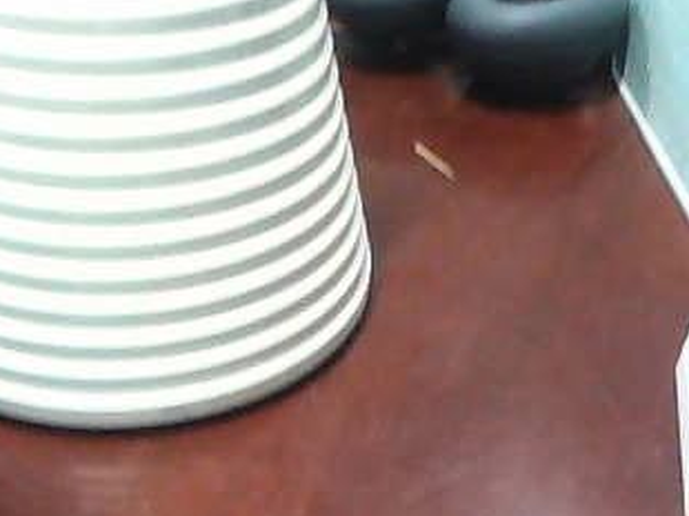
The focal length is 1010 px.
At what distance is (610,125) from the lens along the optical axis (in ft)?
1.499

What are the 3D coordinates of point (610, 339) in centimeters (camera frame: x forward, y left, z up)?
(32.9, -8.5, -2.6)

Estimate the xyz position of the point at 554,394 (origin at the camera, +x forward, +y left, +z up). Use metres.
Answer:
(0.306, -0.062, -0.041)

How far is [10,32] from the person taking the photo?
0.241 metres

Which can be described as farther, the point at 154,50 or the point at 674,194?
the point at 674,194

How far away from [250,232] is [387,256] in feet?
0.291

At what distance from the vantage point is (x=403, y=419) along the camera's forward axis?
0.294 meters

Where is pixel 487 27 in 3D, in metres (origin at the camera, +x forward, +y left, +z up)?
(0.457, -0.064, 0.103)

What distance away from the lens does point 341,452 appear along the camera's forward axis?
0.923 feet

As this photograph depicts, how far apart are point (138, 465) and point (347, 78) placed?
0.881ft

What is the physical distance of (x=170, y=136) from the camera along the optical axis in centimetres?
26.1

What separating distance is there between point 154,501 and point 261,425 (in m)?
0.040

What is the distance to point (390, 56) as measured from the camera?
0.514 m

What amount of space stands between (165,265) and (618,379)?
0.143 metres

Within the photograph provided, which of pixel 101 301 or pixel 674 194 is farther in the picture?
pixel 674 194

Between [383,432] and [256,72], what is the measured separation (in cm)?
10.7

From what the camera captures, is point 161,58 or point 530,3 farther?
point 530,3

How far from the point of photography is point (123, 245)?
0.266 m

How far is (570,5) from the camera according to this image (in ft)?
1.495

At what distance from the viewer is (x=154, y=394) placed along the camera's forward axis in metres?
0.280

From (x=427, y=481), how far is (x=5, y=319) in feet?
0.401
